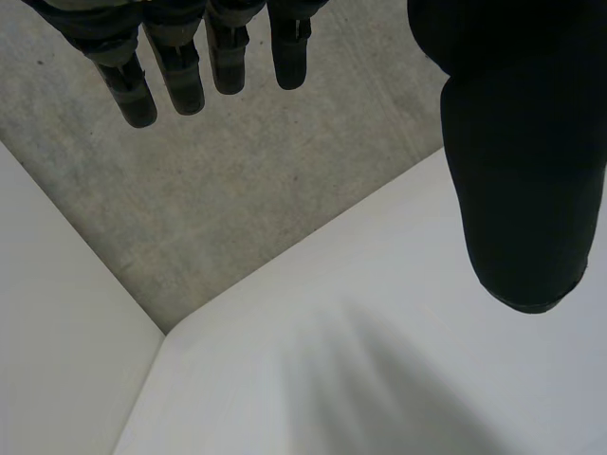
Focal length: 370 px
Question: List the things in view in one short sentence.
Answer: Dark gripper fingers, a mottled grey concrete-like surface and plain white surfaces meeting at a corner are in view.

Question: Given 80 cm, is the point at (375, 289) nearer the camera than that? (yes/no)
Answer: yes

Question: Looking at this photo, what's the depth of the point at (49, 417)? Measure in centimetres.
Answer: 36.9

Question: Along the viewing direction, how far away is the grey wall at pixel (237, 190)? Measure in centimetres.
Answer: 65.4

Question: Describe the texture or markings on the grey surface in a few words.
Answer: Mottled, with small dark specks

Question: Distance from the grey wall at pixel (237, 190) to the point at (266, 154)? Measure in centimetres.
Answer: 8.0

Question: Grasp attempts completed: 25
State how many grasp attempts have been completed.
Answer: 25 grasp attempts

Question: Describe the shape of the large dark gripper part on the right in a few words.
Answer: Thick and elongated with a rounded tip

